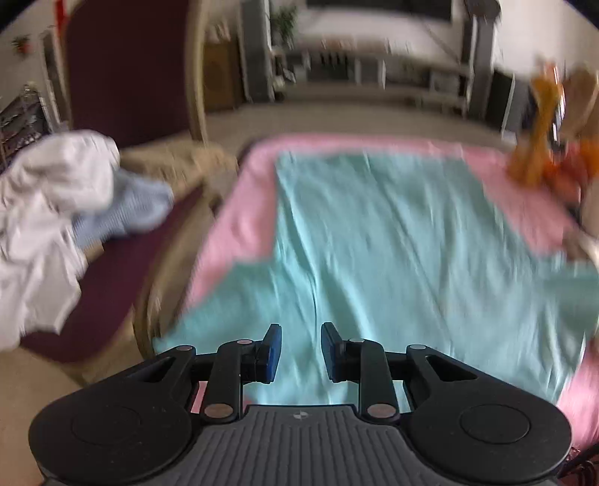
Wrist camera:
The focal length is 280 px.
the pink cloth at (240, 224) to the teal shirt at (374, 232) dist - 0.178 metres
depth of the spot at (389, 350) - 0.233 metres
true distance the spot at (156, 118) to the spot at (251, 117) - 1.610 metres
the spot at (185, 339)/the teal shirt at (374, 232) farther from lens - the teal shirt at (374, 232)
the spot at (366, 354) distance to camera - 0.091 metres
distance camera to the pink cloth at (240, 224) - 0.366 metres
